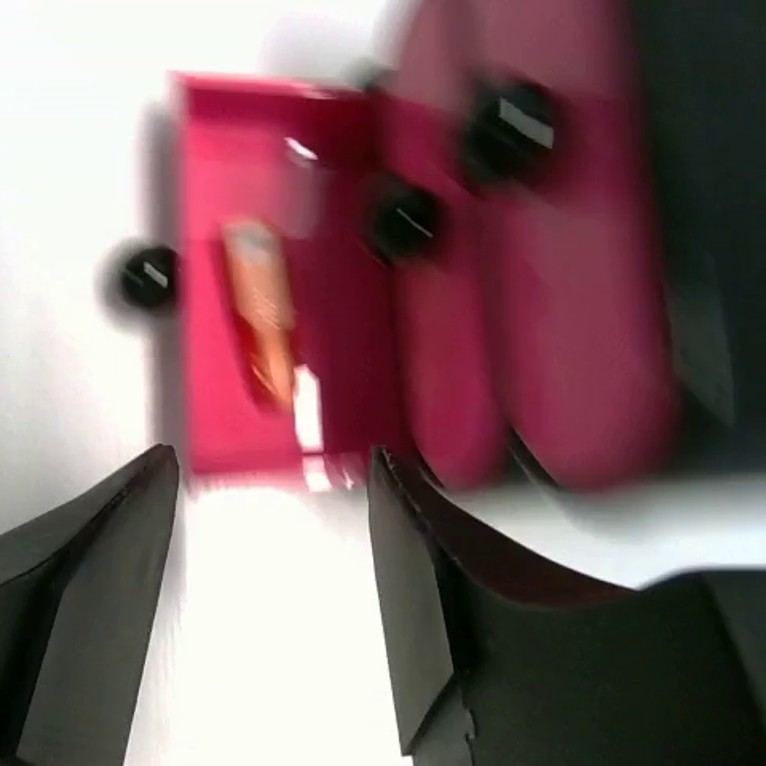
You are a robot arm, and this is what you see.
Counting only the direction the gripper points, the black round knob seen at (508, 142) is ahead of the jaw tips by 0.078 m.
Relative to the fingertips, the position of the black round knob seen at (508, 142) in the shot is higher.
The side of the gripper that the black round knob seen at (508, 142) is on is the right.
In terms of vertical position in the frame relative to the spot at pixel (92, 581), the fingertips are further up.
